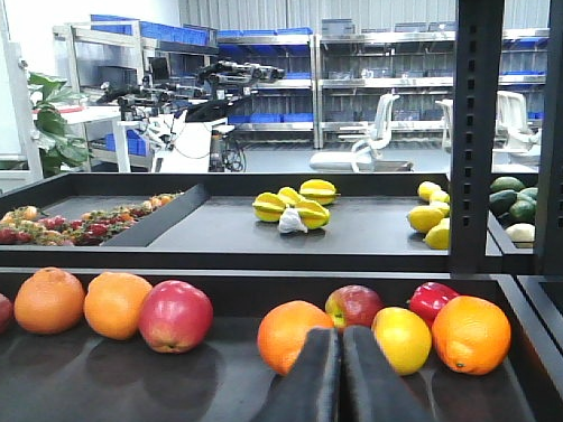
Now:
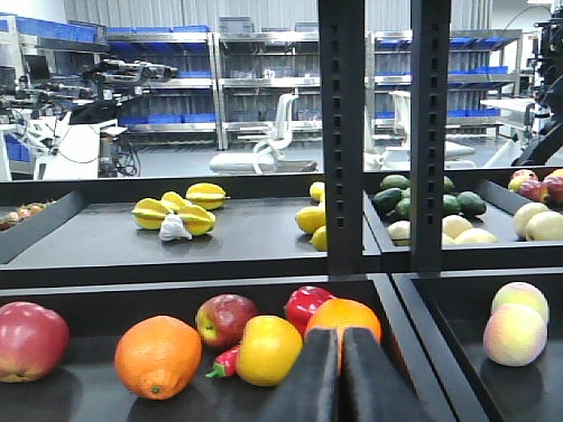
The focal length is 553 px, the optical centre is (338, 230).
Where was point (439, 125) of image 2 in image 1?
out of view
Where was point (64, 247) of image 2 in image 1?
[194, 235]
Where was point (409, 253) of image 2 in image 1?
[534, 256]
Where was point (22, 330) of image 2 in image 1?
[176, 306]
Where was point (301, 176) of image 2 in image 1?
[409, 175]
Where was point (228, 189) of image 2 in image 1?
[338, 186]
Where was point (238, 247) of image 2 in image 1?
[352, 242]
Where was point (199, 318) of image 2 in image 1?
[328, 306]
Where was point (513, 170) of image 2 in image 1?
out of view
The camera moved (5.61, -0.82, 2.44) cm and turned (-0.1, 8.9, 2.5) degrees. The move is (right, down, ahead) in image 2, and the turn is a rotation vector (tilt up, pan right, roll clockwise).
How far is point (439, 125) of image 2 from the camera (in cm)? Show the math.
Same point in image 1: out of view, so can't triangulate
Depth ≈ 76.8 cm
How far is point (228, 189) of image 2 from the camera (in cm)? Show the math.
Same point in image 1: (338, 186)
Lens distortion: small
Without the rotation = (338, 186) rotated by (0.1, -8.9, -2.5) degrees = (249, 186)
Parallax in x = 249 - 228 = 21 px
Pixels from centre = 249 - 338 = -89 px
Depth = (focal length * move right - pixels from centre * move ahead) / parallax = (553 * 5.61 - (-89) * 2.44) / 21 = (3102.33 - (-217.16)) / 21 = 3319.49 / 21 = 158.1 cm
